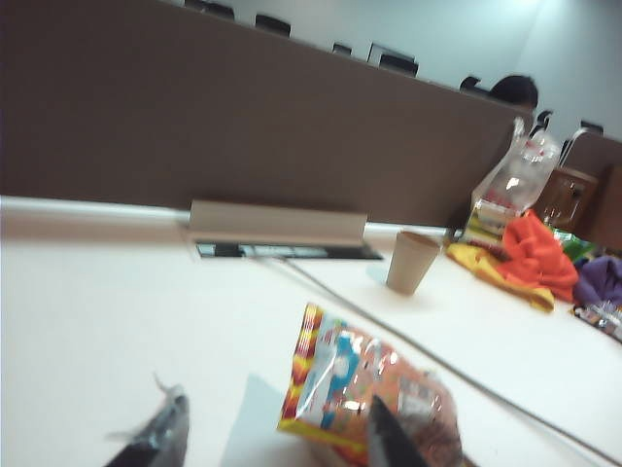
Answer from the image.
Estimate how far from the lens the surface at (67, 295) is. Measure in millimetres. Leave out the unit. 521
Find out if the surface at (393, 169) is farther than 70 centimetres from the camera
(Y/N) Y
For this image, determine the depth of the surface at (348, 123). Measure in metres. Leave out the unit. 0.819
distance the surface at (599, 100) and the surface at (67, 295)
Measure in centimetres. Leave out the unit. 493.2
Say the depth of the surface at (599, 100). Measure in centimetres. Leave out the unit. 422.5
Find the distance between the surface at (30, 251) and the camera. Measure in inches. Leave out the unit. 22.8
